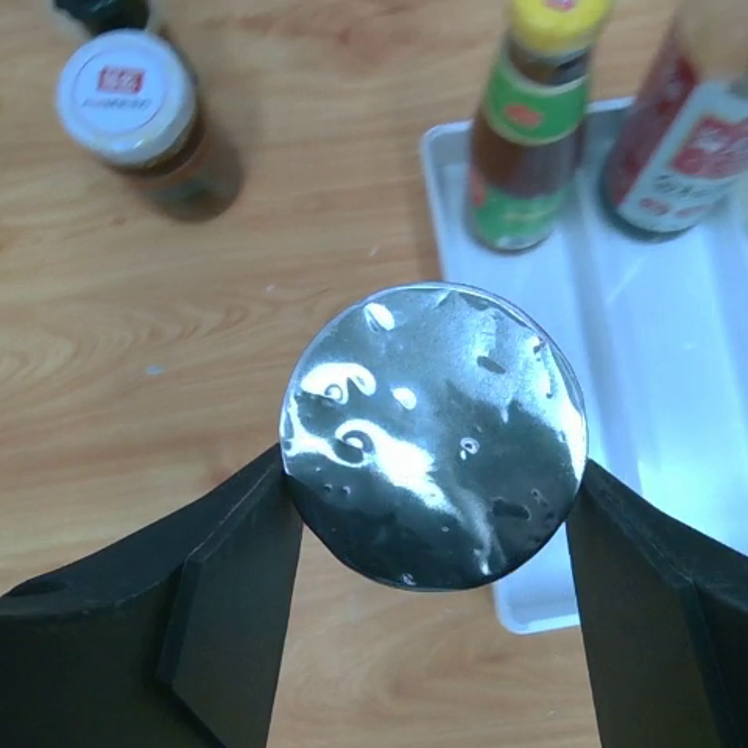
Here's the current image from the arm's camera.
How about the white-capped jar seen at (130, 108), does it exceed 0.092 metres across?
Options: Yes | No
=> No
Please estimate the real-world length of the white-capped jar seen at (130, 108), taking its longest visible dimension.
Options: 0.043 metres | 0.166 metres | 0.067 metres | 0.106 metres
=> 0.106 metres
